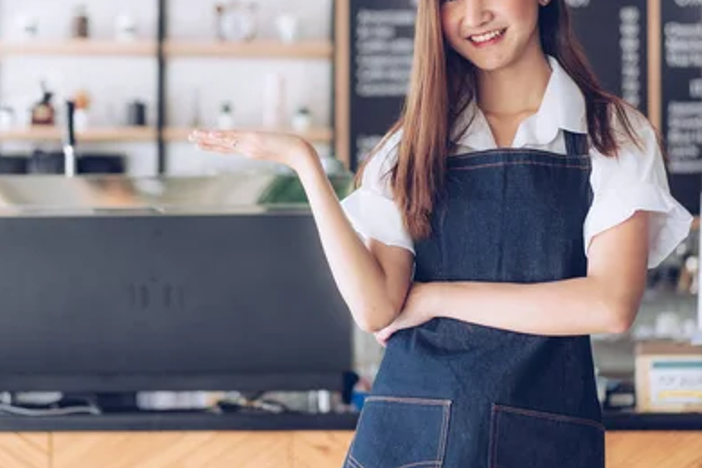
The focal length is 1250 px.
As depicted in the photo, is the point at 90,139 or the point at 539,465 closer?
the point at 539,465

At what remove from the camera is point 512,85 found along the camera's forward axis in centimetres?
155

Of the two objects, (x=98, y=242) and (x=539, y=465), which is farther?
(x=98, y=242)

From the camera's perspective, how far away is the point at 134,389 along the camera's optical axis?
2.47 m

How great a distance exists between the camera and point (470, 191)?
150 cm

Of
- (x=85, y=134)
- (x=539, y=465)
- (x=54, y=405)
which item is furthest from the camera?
(x=85, y=134)

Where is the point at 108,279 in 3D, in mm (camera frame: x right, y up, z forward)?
(-483, -92, 2473)

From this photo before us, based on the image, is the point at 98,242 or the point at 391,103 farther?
the point at 391,103

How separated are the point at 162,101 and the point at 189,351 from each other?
2.38 metres

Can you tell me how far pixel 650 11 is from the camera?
4.71m

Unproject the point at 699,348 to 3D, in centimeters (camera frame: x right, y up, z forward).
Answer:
(68, -22, 249)

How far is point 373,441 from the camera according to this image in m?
1.47

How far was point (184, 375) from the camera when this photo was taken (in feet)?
8.11

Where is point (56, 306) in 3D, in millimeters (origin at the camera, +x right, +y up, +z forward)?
(-585, -146, 2463)

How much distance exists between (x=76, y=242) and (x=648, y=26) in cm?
289

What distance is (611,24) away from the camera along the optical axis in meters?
4.71

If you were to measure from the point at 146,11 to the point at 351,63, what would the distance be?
82 centimetres

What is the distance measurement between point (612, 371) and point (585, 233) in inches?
136

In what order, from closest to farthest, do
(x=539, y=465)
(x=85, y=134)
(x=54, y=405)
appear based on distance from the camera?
(x=539, y=465) → (x=54, y=405) → (x=85, y=134)

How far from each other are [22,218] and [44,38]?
2.33 m

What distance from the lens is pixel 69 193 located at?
2.50 m

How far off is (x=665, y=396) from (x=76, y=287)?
1.16 m

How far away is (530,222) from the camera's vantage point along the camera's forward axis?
148 centimetres
